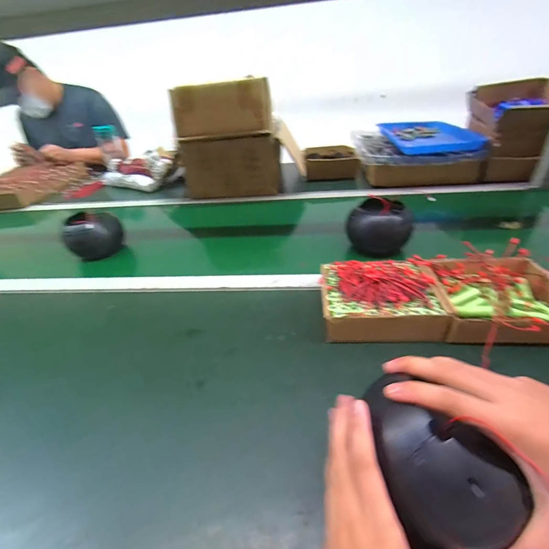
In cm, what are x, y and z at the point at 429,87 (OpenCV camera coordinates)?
(74.4, -90.1, 140.8)

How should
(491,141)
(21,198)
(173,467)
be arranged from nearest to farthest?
(173,467)
(491,141)
(21,198)

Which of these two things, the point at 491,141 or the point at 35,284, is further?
the point at 491,141

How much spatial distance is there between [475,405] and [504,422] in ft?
0.059

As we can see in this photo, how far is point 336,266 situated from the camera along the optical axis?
484mm

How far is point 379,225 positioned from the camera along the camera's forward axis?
588 millimetres

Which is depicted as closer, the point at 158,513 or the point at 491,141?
the point at 158,513

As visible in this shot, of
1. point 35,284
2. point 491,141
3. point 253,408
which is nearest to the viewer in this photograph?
point 253,408

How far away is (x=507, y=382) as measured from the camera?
22.9cm

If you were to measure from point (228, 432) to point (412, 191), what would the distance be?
864 millimetres

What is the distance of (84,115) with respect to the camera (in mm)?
1432

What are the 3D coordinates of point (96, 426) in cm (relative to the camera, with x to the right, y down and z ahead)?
(-21.8, 18.6, 35.8)

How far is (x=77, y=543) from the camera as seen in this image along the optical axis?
265mm

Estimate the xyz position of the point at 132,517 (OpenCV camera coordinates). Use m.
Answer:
(-0.139, 0.237, 0.284)

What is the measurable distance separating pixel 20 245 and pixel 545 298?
5.419 feet

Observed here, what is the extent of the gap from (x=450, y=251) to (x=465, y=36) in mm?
837

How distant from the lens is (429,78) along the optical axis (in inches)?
54.16

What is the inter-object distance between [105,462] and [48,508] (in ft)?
0.184

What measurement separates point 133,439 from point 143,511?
77mm

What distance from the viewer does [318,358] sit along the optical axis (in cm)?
42.8

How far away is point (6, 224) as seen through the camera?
1159mm

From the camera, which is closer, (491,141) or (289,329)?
(289,329)

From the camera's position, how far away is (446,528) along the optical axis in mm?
204
